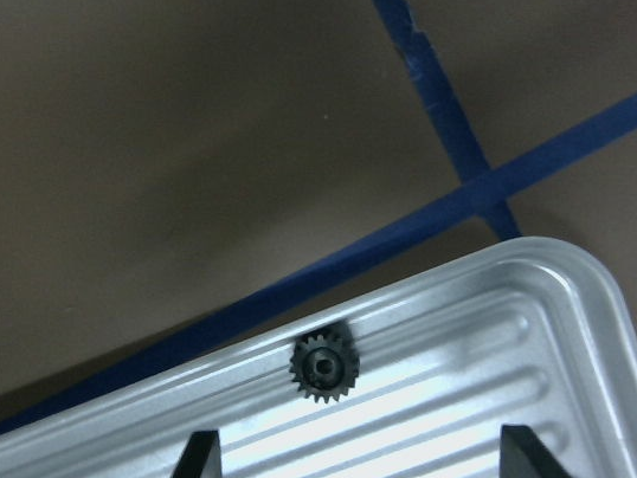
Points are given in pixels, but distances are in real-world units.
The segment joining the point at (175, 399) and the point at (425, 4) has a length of 14.7 cm.
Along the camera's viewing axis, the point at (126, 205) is 17.6 cm out.
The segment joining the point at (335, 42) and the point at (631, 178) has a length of 10.1 cm.
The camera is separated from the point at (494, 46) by 16.8 cm.
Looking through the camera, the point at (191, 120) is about 17.2 cm away.
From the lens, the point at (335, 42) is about 16.9 cm away.
